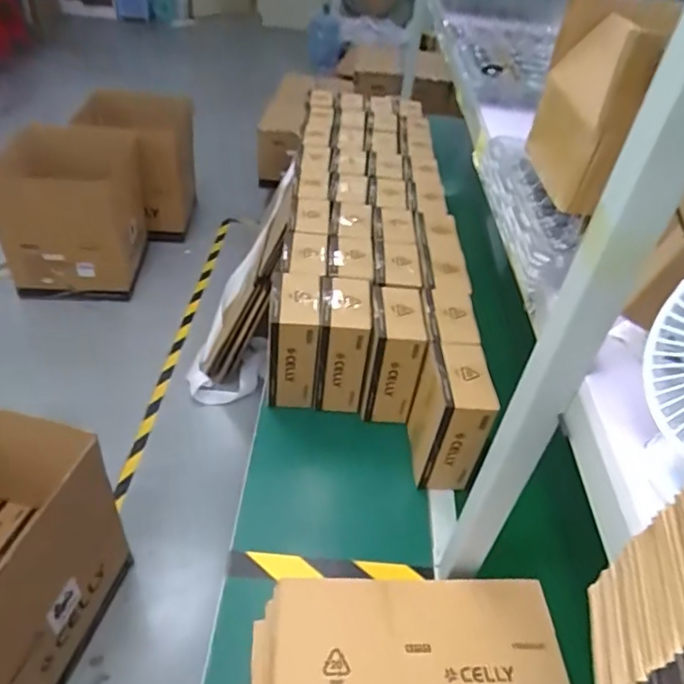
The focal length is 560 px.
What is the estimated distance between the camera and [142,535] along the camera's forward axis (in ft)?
5.66

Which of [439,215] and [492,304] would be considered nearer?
[492,304]

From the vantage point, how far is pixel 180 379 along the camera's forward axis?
2.23 meters

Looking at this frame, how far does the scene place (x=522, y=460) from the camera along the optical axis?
23.47 inches

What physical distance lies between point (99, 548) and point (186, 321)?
1354 mm

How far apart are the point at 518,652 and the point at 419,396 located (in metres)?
0.41

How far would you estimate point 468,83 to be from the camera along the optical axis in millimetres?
1119

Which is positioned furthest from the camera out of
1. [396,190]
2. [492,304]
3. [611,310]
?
[396,190]

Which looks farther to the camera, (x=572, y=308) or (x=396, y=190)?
(x=396, y=190)

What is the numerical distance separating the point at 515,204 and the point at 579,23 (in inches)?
9.14

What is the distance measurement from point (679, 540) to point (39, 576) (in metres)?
1.26

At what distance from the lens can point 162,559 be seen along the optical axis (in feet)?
5.40

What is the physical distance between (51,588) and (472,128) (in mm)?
1304

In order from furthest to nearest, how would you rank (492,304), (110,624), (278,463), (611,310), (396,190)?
(110,624) > (396,190) > (278,463) > (492,304) > (611,310)

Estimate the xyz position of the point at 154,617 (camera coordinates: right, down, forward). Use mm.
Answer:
(-508, 746, 1524)

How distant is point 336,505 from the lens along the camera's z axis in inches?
46.61

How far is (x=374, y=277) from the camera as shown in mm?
1048

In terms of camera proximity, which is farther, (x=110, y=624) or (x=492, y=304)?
(x=110, y=624)

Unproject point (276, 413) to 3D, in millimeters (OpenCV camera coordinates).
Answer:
(-128, 140, 1102)

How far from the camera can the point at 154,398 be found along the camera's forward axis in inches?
86.56

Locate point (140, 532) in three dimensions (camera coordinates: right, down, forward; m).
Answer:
(-0.617, 0.586, 1.727)

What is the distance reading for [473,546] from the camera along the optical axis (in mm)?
726

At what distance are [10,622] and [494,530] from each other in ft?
3.29
